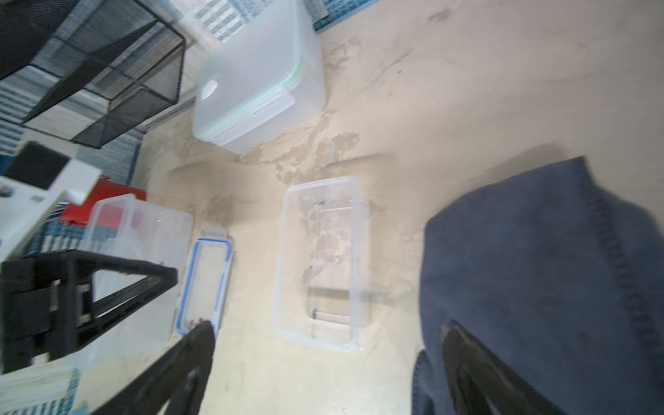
1. where's the lid at (250,74) from the tool tip, lateral vertical and depth
(A) right: 10.1 cm, then down: 9.5 cm, then forward: 26.8 cm
(B) left: 10.1 cm, then down: 9.5 cm, then forward: 26.8 cm
(C) right: 10.1 cm, then up: 9.5 cm, then forward: 26.8 cm
(D) left: 10.1 cm, then up: 9.5 cm, then forward: 26.8 cm
D
